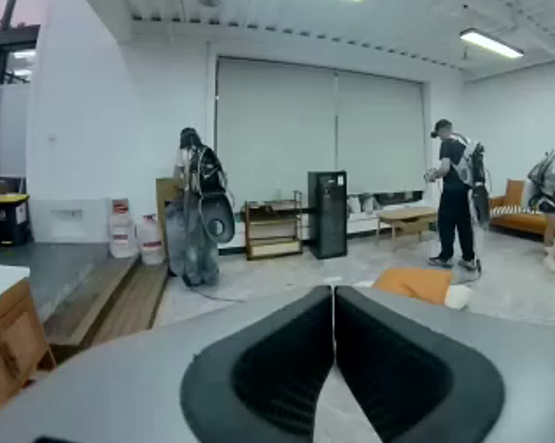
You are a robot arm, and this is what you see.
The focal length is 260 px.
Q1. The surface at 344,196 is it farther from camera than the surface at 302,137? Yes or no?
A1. No

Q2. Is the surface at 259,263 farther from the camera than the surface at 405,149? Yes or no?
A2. No

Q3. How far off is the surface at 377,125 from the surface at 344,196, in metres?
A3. Approximately 1.64 m

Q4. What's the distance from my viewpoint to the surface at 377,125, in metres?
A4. Approximately 3.85 m

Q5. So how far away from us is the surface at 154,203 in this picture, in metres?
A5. Approximately 3.23 m

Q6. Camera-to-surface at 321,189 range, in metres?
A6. Approximately 3.09 m

